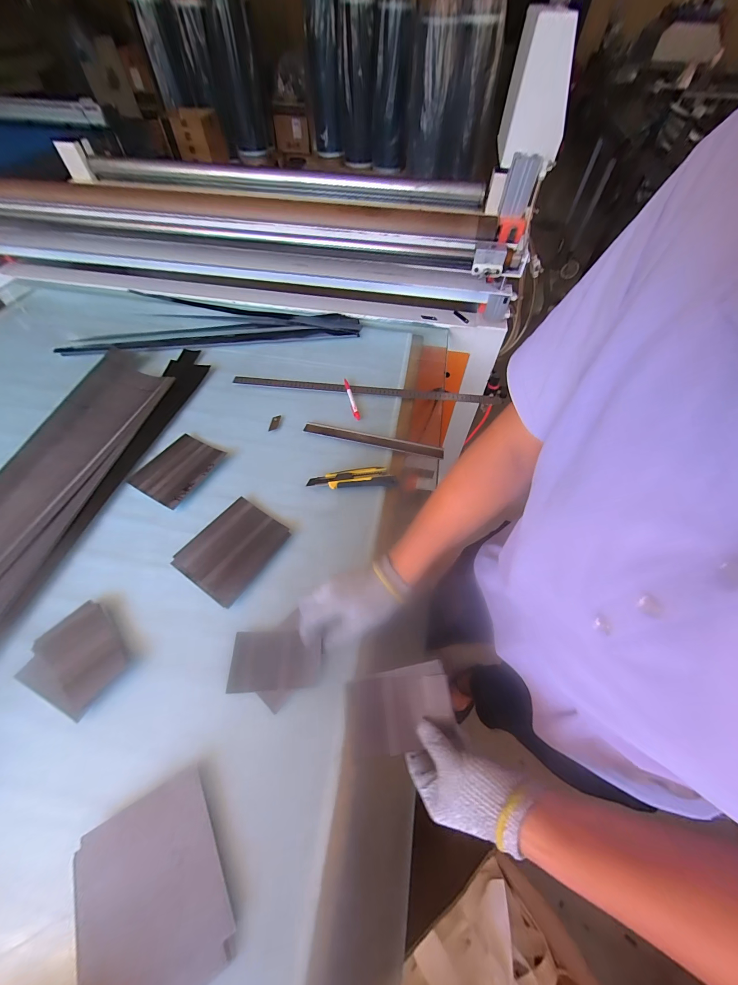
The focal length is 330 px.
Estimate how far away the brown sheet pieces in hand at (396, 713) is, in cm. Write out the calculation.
Edge pixels: (352, 720), (451, 698)
True size across the line of sight ≈ 11.7 cm
Size in pixels = √((451 - 352)² + (720 - 698)²) = 101 px
Distance from the camera = focal length · true size / size in pixels = 330 · 11.7 / 101 = 38.2 cm
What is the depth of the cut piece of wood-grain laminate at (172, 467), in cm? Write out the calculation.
Edge pixels: (147, 497), (209, 443)
True size across the line of sight ≈ 15.3 cm
Size in pixels = √((209 - 147)² + (497 - 443)²) = 82 px
Distance from the camera = focal length · true size / size in pixels = 330 · 15.3 / 82 = 61.6 cm
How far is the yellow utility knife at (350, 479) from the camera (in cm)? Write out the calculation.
Edge pixels: (306, 481), (393, 475)
True size across the line of sight ≈ 15.8 cm
Size in pixels = √((393 - 306)² + (481 - 475)²) = 87 px
Distance from the camera = focal length · true size / size in pixels = 330 · 15.8 / 87 = 59.9 cm
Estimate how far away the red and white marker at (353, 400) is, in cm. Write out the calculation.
Edge pixels: (344, 378), (358, 421)
True size across the line of sight ≈ 9.9 cm
Size in pixels = √((358 - 344)² + (421 - 378)²) = 45 px
Distance from the camera = focal length · true size / size in pixels = 330 · 9.9 / 45 = 72.6 cm
